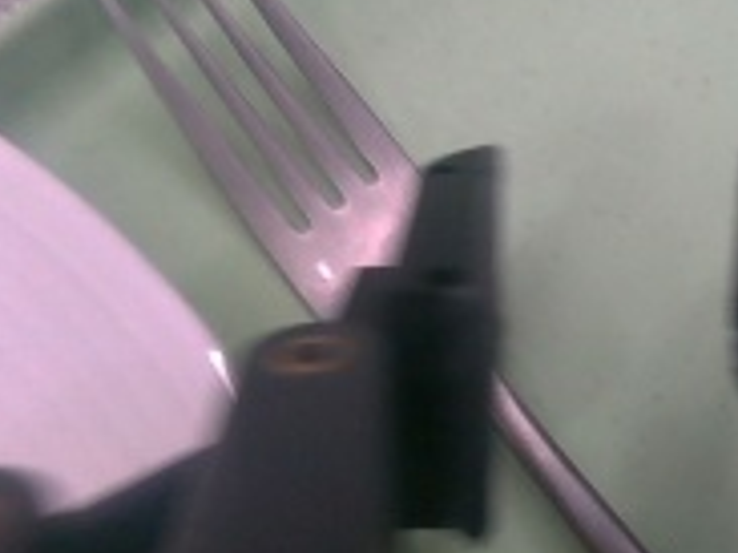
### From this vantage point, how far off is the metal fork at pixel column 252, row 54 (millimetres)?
139 mm from the camera.

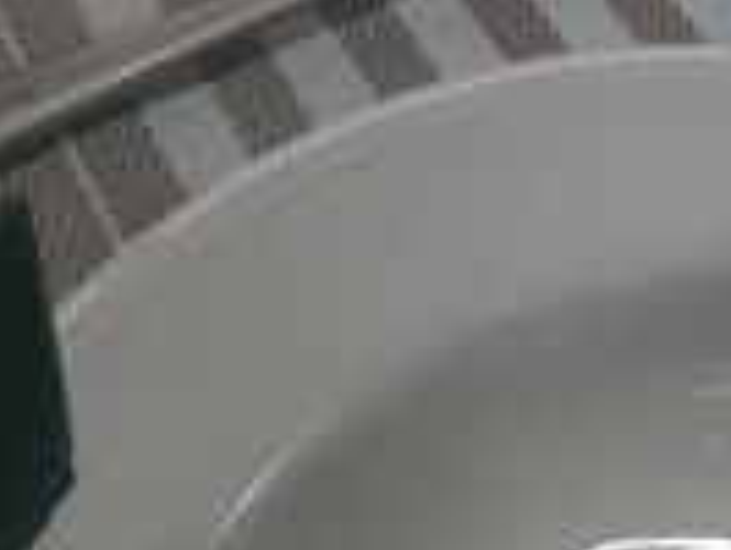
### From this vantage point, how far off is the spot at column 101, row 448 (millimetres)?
135 mm from the camera.

